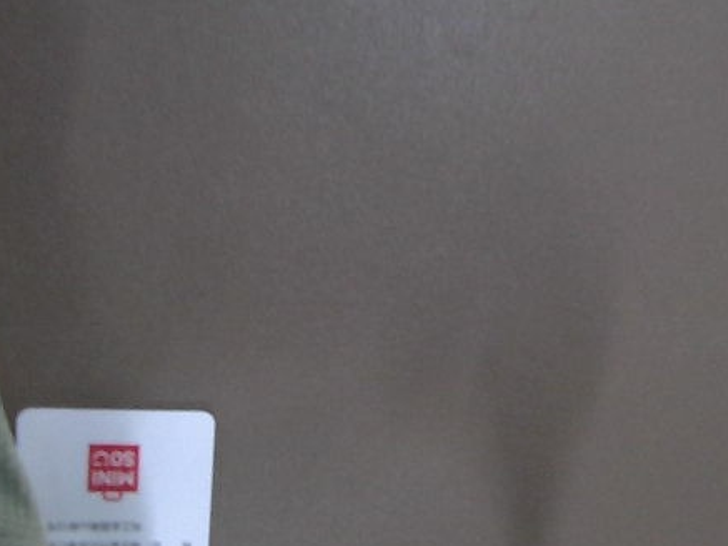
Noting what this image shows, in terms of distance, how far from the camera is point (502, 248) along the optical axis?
6.94 inches

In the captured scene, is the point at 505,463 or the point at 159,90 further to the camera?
the point at 505,463

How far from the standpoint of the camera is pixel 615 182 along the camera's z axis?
182 mm

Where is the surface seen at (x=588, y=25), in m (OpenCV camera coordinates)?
(0.051, -0.056, 0.178)

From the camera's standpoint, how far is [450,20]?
17.0 cm

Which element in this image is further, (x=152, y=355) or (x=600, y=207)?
(x=600, y=207)

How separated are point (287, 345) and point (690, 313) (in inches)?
3.84

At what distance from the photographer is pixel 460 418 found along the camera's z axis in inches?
6.95

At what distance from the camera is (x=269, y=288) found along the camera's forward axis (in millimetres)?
165

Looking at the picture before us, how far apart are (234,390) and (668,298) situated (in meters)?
0.105

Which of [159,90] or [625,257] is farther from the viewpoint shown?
[625,257]

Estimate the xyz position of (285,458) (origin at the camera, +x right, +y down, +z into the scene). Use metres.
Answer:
(-0.017, 0.041, 0.168)

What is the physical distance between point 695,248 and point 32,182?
150 mm

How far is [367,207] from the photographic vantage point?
0.554 ft

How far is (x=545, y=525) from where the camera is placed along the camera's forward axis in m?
0.183

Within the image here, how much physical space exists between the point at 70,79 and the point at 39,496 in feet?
0.281

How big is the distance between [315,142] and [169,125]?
31mm

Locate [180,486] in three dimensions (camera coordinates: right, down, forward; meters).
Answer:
(-0.039, 0.046, 0.162)

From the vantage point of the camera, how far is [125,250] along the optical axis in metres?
0.158

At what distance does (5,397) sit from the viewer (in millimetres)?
154

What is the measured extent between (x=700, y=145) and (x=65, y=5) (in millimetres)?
145
